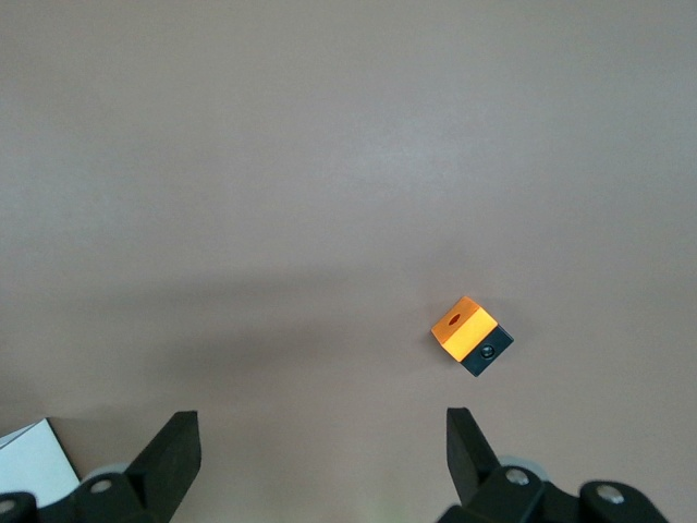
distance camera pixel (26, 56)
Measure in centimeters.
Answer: 55.6
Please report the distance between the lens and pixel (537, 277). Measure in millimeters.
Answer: 605
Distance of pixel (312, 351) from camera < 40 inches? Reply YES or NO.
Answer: YES
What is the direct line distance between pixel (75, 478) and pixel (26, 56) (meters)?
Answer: 0.604
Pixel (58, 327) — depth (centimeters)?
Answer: 60.9
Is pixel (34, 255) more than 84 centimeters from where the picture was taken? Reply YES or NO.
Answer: NO
